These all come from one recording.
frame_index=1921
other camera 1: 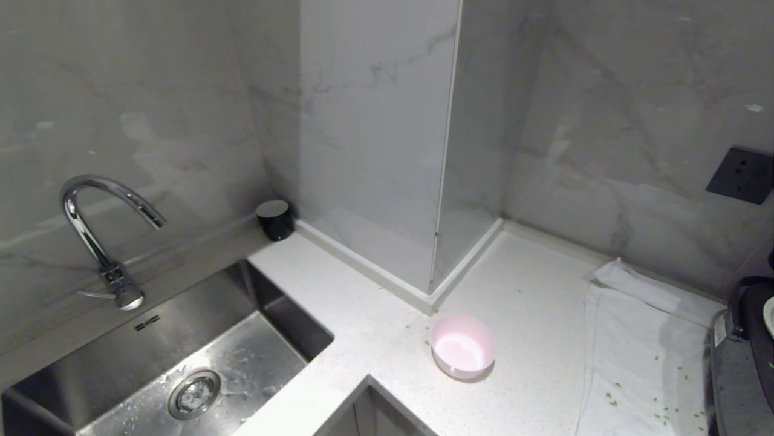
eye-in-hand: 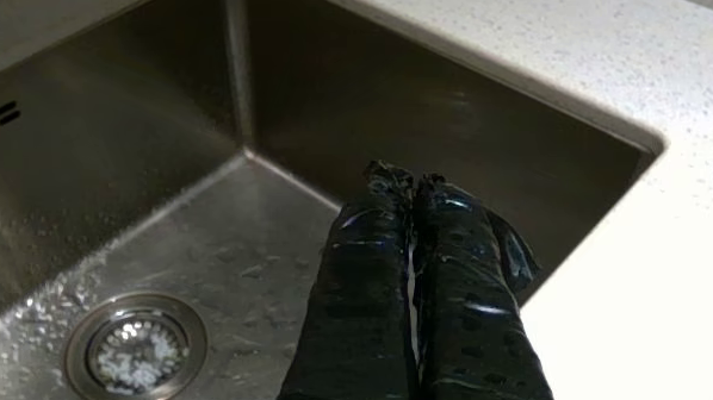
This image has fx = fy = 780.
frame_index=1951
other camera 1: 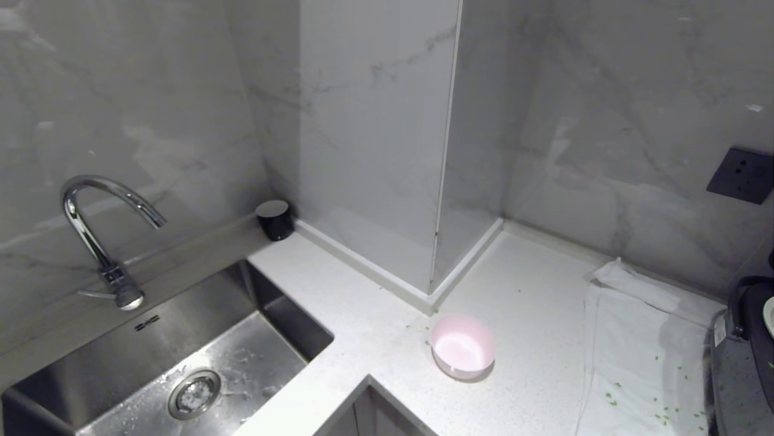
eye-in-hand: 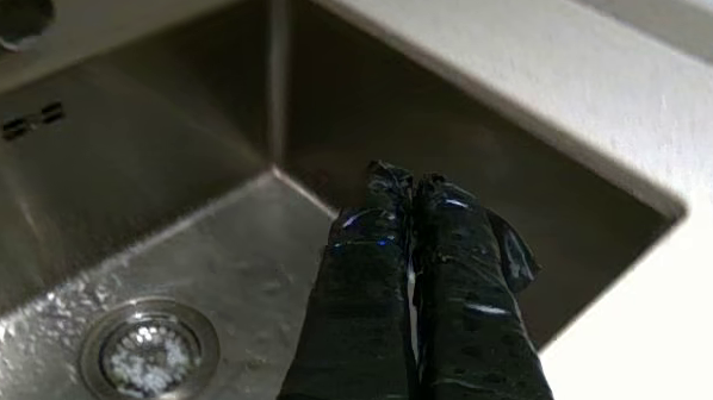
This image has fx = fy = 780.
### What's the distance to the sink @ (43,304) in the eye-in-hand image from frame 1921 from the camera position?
0.657 metres

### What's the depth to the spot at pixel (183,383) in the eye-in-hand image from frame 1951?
0.623 metres

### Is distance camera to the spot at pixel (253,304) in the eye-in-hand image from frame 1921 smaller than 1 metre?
Yes

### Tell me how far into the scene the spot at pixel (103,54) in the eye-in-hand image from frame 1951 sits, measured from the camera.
0.600 metres

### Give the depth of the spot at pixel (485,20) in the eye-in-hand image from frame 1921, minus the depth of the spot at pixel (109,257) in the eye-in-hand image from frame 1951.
-0.111 metres

